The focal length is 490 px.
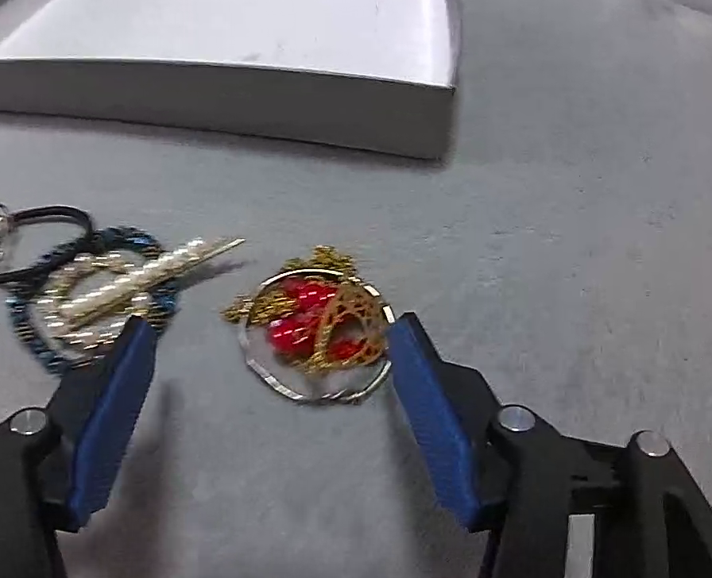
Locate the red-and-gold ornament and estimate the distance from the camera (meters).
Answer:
(321, 329), 0.145 meters

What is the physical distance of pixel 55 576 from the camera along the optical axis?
0.048 m

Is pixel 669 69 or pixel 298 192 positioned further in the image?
pixel 669 69

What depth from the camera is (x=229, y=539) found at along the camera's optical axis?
0.381 feet

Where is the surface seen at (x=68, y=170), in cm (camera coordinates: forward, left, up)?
(18.1, 12.4, 4.9)

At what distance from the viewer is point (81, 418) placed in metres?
0.076

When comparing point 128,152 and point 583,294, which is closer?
point 583,294

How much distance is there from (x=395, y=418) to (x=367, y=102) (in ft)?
0.370

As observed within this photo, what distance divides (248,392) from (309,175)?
0.090m

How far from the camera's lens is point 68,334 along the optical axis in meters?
0.138

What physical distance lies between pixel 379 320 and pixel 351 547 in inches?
2.70

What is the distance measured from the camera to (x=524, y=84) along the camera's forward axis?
0.235 metres

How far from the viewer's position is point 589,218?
18.6 cm

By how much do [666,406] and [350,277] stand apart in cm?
12.3

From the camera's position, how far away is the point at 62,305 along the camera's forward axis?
14.3 centimetres

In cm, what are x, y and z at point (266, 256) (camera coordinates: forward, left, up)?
(16.7, 3.1, 1.1)

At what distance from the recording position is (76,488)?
0.064m

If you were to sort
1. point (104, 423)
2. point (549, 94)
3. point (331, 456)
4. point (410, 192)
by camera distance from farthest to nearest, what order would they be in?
point (549, 94) → point (410, 192) → point (331, 456) → point (104, 423)
